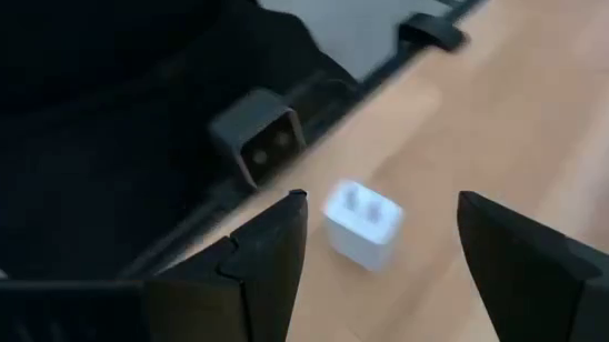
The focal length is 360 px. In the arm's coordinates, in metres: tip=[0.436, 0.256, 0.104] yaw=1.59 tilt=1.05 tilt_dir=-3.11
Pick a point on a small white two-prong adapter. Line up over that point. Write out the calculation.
Small white two-prong adapter: at (363, 224)
Where the gripper would land: (373, 301)
Offset right in the image ≈ -0.005 m
Offset up in the image ≈ 0.021 m
Image right, in the arm's axes = (cos(yaw), sin(yaw)) = (cos(1.59), sin(1.59)) = (-0.019, 1.000)
Image up, in the arm's axes = (-sin(yaw), cos(yaw)) = (-1.000, -0.019)
Move = offset right × image right + offset up × image up = -0.005 × (-0.019, 1.000) + 0.021 × (-1.000, -0.019) = (-0.021, -0.005) m
Goal = tip + move = (0.436, 0.256) + (-0.021, -0.005) = (0.415, 0.251) m
Distance to move = √((-0.021)² + (-0.005)²) = 0.022 m
Lined up before moving (within 0.02 m)? 0.022 ≥ 0.02, so no
